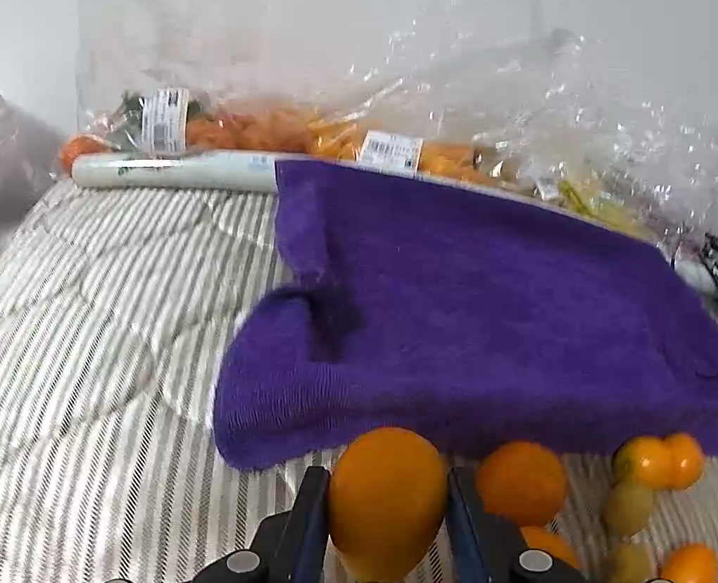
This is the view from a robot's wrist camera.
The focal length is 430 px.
Depth of the smooth oval orange fruit at column 388, row 505 from the viewer? 9.3 cm.
What's the as-the-crow-flies distance from the smooth oval orange fruit at column 388, row 505 to the point at column 356, row 378? 7.7 cm.
Work out how far the striped bedcover at column 64, row 445 is from the camera's viewpoint. 15.8 cm.
Please report the distance between the lens and the point at column 143, row 462. 16.1 cm.
Tell me the distance from the viewpoint to the point at column 356, row 378. 16.8 cm.
Need the closer of the point at column 317, row 441 and the point at column 582, row 217 to the camera. The point at column 317, row 441.
Is the point at column 65, row 514 nearer the camera than the point at column 575, row 415, or is it the reverse? The point at column 65, row 514.
Less than 40 cm between the lens and the point at column 117, row 468? Return a boolean. True
